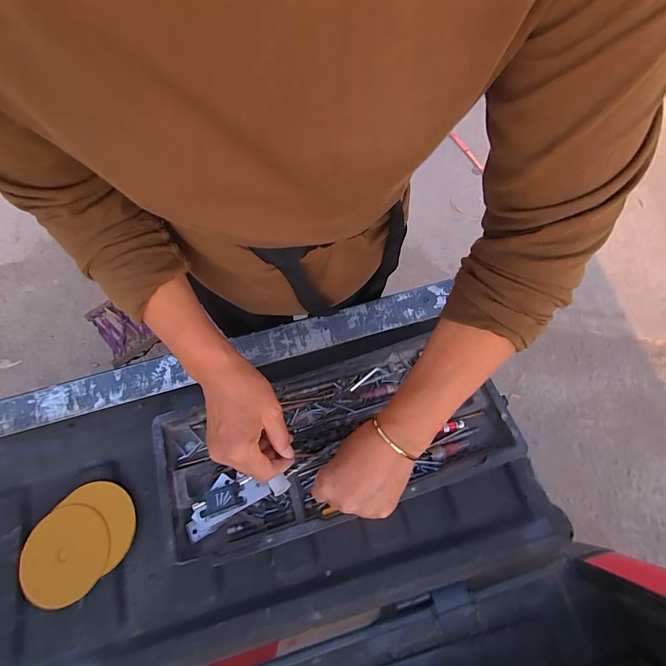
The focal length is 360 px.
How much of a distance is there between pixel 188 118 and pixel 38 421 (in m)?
0.48

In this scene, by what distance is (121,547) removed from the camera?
42.2 cm

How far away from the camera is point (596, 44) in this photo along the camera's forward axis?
18.1cm

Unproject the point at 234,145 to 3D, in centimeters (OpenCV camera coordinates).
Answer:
(-5.7, -10.8, 20.7)

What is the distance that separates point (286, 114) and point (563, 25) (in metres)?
0.14

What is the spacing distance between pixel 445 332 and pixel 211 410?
236 mm

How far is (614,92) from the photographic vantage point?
0.643 feet

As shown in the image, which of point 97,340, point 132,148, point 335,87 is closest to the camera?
point 335,87

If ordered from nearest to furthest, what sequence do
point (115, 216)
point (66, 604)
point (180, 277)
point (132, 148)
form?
point (132, 148) → point (115, 216) → point (180, 277) → point (66, 604)

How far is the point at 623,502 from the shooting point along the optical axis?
3.809ft

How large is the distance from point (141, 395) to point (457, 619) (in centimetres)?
49.1

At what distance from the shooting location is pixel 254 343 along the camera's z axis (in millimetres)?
506

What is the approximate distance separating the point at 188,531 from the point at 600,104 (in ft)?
1.71

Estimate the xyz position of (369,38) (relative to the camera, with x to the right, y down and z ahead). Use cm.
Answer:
(1.6, -13.2, 16.3)

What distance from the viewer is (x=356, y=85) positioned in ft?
0.59

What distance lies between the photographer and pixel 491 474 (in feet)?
1.50

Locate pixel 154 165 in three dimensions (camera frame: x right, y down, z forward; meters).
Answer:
(-0.108, -0.102, 0.215)

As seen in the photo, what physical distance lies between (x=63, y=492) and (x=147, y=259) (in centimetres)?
34.8

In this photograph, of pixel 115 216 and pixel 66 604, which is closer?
pixel 115 216

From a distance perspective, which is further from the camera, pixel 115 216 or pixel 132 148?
pixel 115 216

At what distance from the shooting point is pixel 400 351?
49.8 centimetres

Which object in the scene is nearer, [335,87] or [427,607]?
[335,87]

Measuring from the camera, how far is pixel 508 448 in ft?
1.40
